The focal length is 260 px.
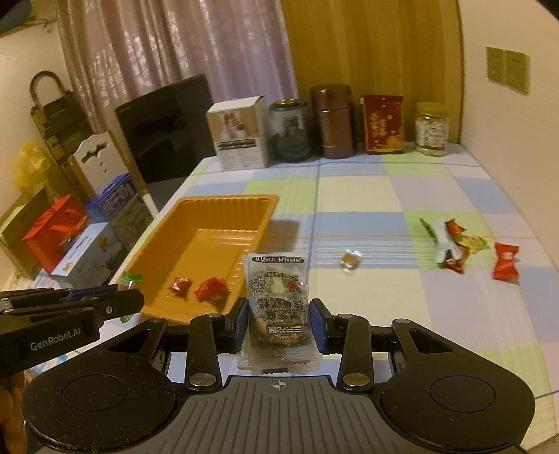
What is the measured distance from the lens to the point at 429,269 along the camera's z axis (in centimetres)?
34.8

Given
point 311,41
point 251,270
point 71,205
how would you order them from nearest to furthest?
point 251,270 → point 311,41 → point 71,205

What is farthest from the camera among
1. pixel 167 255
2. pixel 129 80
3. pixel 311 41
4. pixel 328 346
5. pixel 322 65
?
pixel 129 80

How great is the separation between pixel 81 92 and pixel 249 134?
6.776 ft

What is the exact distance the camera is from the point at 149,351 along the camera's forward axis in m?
0.07

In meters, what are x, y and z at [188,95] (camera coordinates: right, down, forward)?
(-0.338, -0.554, 0.839)

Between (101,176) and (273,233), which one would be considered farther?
(101,176)

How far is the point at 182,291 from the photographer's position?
40.1cm

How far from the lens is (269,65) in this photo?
50.52 inches

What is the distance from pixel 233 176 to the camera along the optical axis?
0.69 meters

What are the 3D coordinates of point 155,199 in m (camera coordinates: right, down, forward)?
(-0.561, -0.192, 1.100)

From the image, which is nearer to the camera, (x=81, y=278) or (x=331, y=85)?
(x=331, y=85)

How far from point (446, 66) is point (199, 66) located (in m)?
1.45

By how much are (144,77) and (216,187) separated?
1.43 m

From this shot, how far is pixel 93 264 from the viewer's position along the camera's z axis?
2.412 ft

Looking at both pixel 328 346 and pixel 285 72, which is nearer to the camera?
pixel 328 346

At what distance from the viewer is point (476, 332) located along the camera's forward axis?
0.825ft

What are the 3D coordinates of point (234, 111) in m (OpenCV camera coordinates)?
(-0.111, -0.328, 0.598)

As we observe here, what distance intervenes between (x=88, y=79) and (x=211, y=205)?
2081 millimetres

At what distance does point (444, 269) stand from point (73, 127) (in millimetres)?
2544

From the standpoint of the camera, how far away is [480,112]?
1.587ft

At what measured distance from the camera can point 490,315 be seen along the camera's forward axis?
0.26 m

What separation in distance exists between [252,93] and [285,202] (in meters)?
1.25
